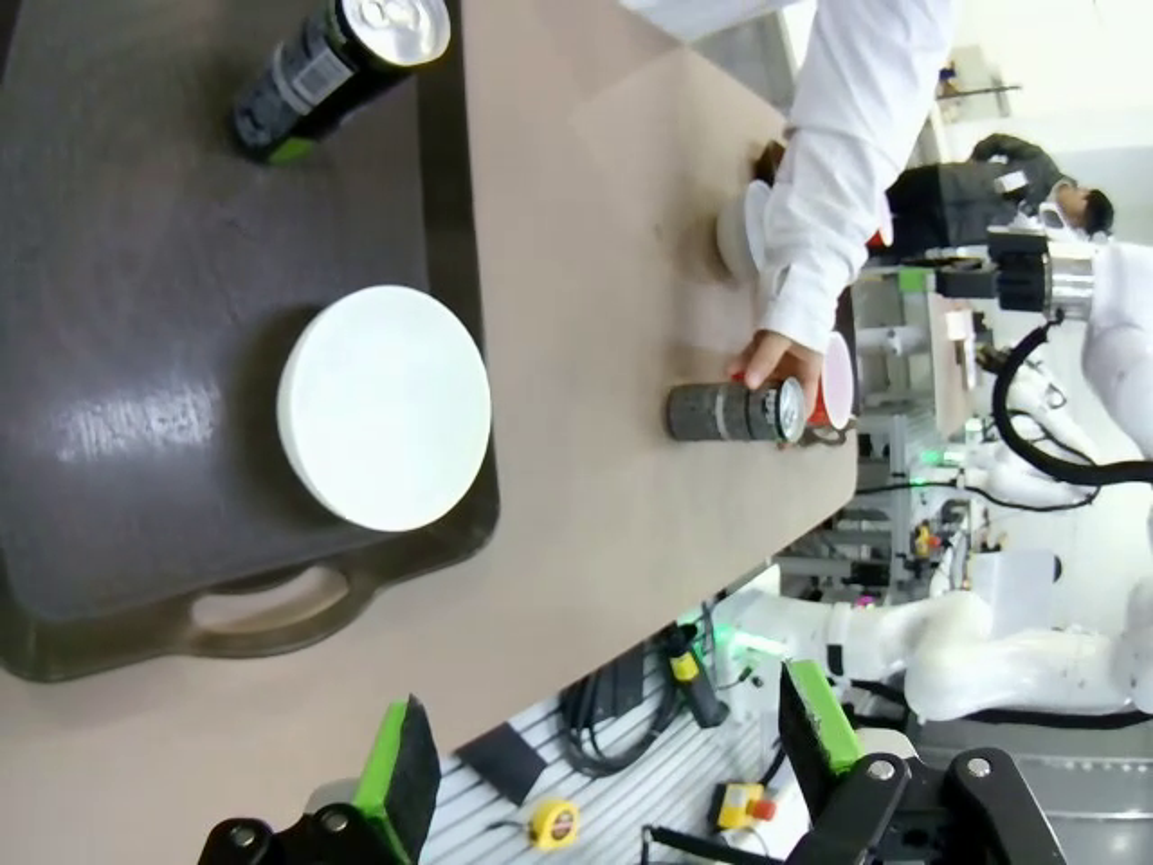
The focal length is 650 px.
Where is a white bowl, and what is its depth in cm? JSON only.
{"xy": [382, 400], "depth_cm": 28.8}
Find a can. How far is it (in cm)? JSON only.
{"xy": [703, 413], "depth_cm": 54.0}
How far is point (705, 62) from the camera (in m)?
0.666
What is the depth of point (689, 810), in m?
0.902
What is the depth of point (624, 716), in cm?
76.8
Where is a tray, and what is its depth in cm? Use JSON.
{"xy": [170, 265], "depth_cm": 25.0}
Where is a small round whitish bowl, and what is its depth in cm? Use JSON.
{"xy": [743, 217], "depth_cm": 60.6}
